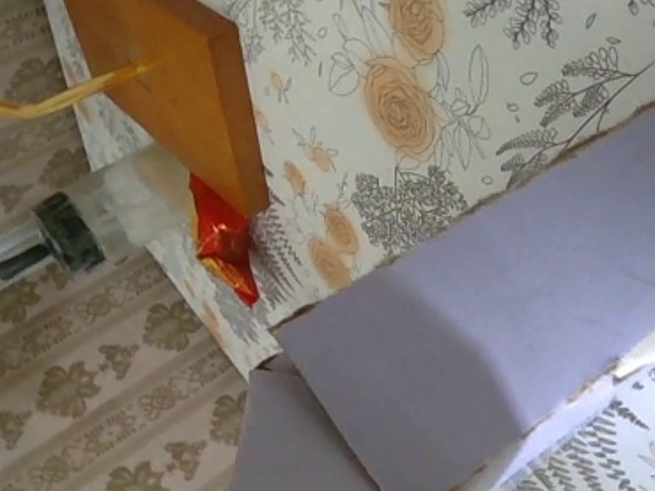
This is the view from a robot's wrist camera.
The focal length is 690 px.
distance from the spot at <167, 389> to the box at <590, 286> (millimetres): 744
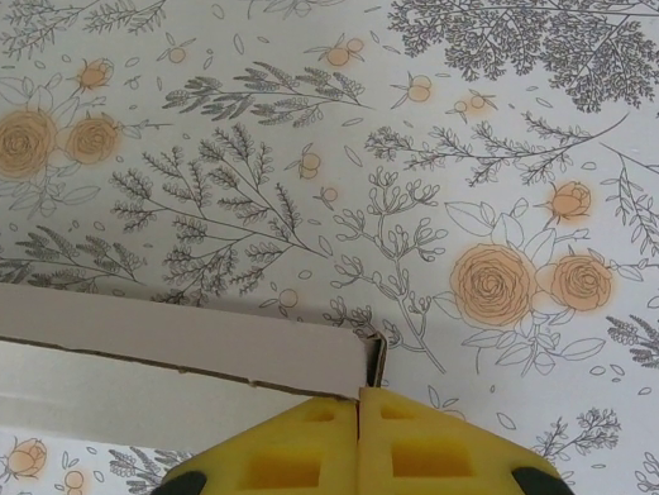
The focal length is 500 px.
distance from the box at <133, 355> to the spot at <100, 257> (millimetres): 169
